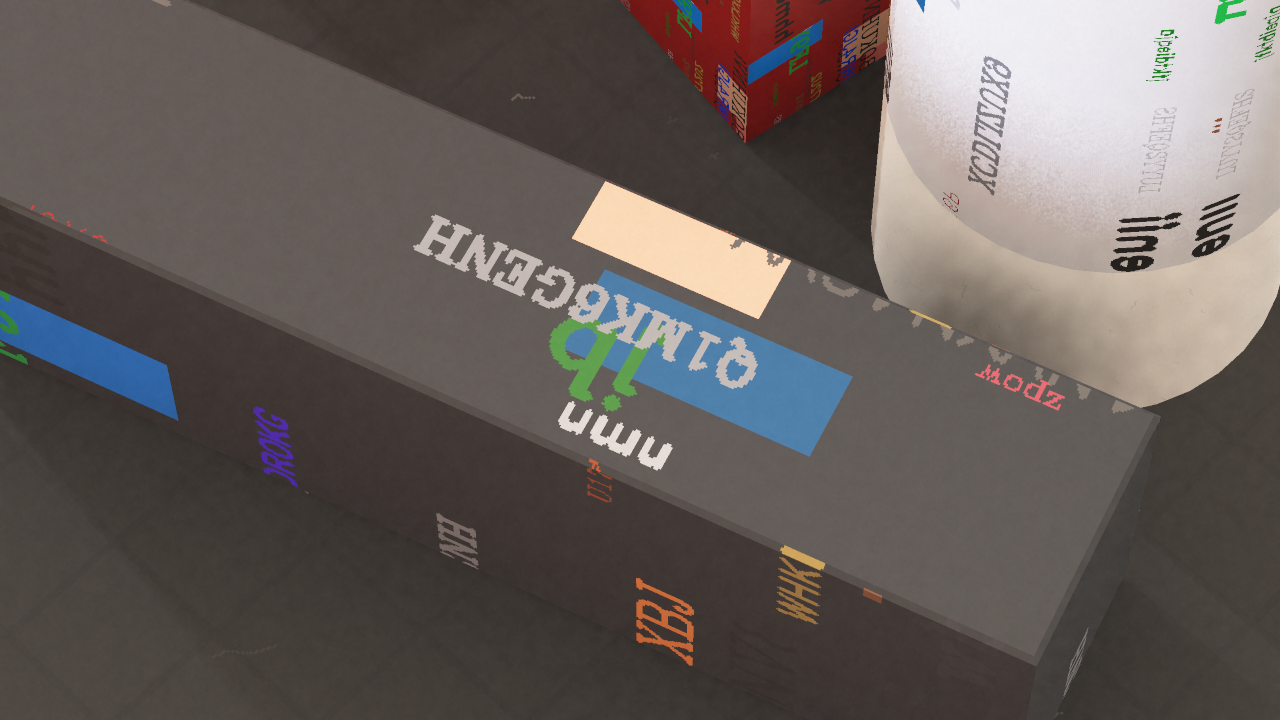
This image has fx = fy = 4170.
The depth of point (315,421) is 22.1 in.
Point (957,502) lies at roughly 20.8 in from the camera.
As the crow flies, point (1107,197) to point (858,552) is 2.2 in.
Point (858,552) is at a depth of 20.7 in.
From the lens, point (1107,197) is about 21.2 in away.
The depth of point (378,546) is 22.8 in.
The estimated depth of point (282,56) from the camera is 22.1 in.
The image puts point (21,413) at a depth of 23.2 in.
